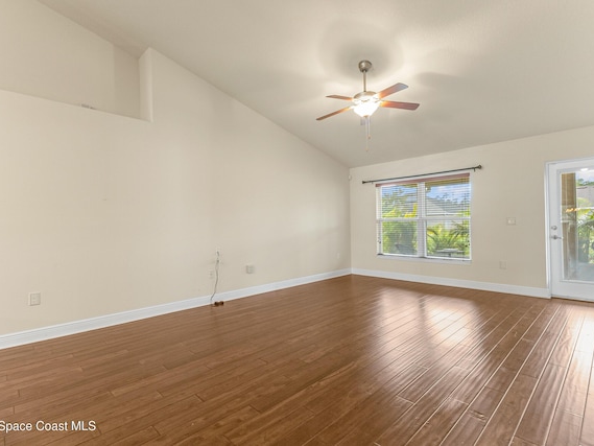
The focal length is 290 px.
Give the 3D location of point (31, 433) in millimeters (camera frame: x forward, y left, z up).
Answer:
(1560, 1487, -1180)

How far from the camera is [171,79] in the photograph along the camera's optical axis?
152 inches

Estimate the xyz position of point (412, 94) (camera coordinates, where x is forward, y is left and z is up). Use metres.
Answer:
(3.79, -1.51, 1.69)

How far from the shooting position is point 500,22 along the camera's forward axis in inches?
103

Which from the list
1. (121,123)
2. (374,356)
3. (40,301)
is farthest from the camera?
(121,123)

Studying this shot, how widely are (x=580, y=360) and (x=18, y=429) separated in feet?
13.1

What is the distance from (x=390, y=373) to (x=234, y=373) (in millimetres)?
1196

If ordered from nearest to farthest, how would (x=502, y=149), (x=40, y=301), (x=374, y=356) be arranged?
(x=374, y=356), (x=40, y=301), (x=502, y=149)

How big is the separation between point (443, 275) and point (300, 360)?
3.92 meters

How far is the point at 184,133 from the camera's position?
13.0 ft

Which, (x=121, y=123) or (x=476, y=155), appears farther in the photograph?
(x=476, y=155)

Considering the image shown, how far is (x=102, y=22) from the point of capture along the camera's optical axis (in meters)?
3.37

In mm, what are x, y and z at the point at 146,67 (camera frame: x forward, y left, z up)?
(3727, 1997, 2061)

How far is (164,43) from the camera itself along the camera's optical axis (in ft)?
11.7

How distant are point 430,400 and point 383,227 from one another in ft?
14.9

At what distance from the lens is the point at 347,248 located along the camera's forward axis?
21.3 ft

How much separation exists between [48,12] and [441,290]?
6.60 meters

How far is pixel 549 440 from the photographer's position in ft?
5.00

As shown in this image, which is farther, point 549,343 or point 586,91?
point 586,91

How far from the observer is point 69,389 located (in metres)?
2.00

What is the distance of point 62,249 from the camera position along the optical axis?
3012mm

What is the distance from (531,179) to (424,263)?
2.13 meters

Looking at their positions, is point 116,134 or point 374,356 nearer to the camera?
point 374,356
